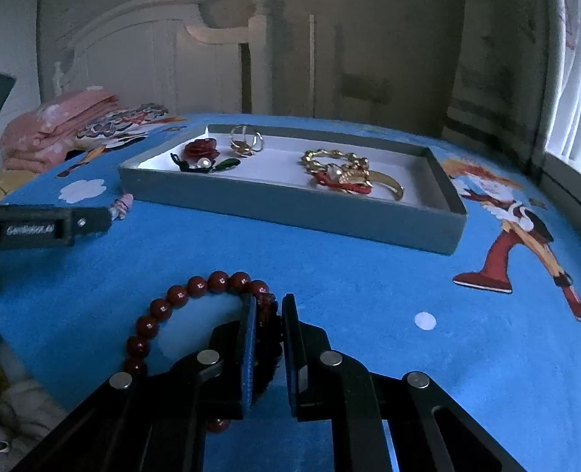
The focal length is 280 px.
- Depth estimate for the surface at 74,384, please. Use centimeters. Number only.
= 8.8
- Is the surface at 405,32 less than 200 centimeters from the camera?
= yes
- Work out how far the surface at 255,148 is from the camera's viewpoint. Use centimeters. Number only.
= 34.4
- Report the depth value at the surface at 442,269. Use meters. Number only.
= 0.168
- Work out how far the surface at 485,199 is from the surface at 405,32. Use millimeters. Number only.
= 814
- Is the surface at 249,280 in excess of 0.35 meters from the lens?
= no
